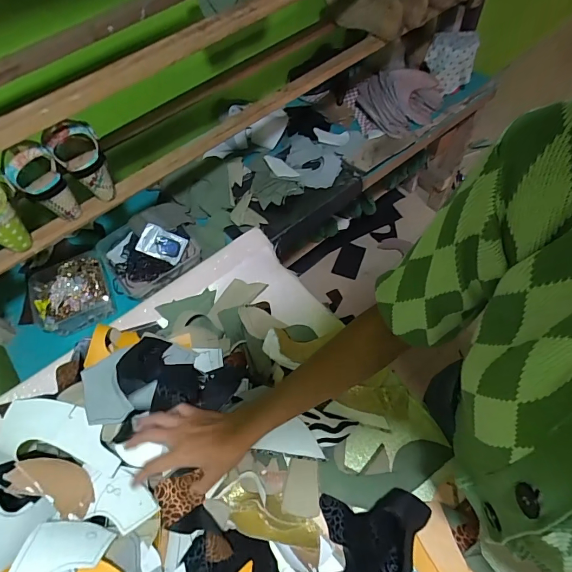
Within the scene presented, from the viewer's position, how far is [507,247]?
0.844ft

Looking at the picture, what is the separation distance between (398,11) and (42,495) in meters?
1.118

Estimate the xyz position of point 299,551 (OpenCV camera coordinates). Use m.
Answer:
(0.017, 0.349, 0.506)

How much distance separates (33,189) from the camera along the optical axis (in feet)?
2.092

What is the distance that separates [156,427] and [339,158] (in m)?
0.837

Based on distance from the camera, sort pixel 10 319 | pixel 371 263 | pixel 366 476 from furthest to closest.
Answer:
pixel 371 263, pixel 10 319, pixel 366 476

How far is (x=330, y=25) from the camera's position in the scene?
3.227 feet

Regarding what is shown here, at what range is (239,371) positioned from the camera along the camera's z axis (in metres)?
0.617

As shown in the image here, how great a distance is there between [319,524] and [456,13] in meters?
1.348

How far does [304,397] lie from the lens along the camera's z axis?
0.463m

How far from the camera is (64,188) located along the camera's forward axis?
2.139 ft

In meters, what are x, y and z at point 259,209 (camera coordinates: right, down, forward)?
(-0.069, -0.201, 1.020)

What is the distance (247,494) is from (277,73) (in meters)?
1.046

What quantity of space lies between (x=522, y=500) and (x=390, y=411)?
1.140 feet

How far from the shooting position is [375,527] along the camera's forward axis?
0.503 meters

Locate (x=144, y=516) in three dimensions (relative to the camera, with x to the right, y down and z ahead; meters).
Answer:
(-0.186, 0.303, 0.507)

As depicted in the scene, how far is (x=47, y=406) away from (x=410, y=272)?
51.6 cm

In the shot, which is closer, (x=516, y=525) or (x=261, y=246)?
(x=516, y=525)

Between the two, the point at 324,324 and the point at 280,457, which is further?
the point at 324,324

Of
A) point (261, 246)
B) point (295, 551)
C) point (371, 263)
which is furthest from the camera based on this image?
point (371, 263)

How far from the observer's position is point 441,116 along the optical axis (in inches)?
44.06

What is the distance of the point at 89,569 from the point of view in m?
0.455

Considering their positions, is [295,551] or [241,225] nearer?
[295,551]
